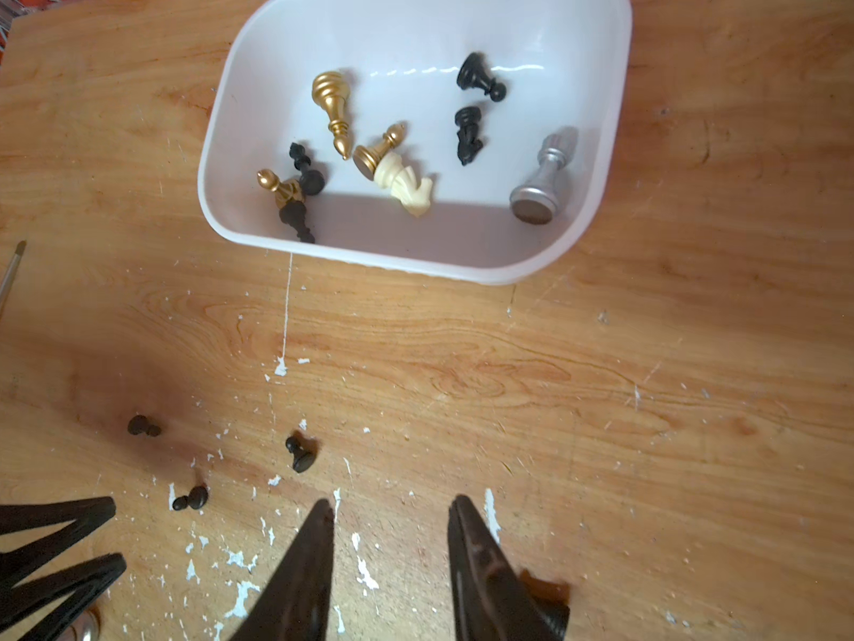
How far off are the gripper fingertips from the white box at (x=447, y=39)?
(a) 0.614 m
(b) 0.175 m
(c) 0.404 m
(d) 0.266 m
d

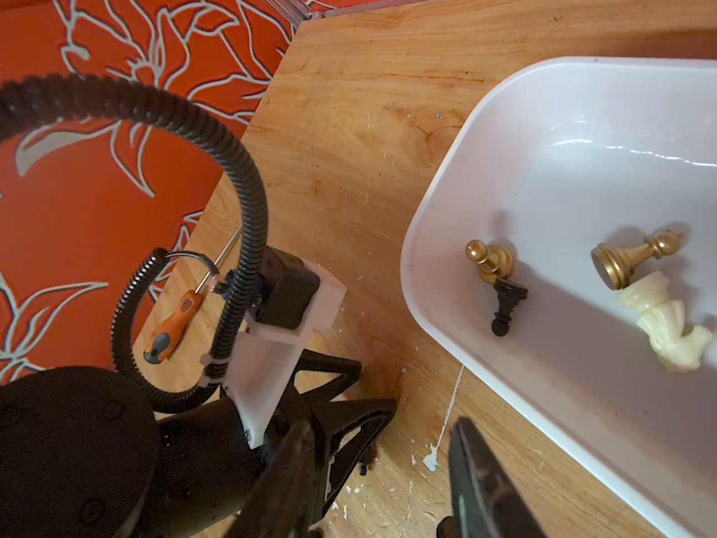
How far off are the gripper fingertips from the cream knight at (x=670, y=330)?
(a) 0.245 m
(b) 0.105 m
(c) 0.160 m
(d) 0.374 m
c

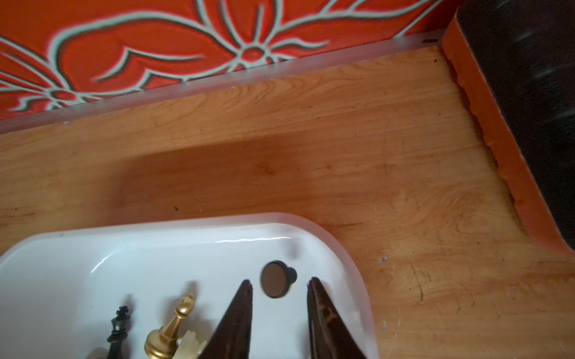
How far off are the gripper fingertips from the gold bishop at (x=169, y=328)?
(a) 0.124 m
(b) 0.244 m
a

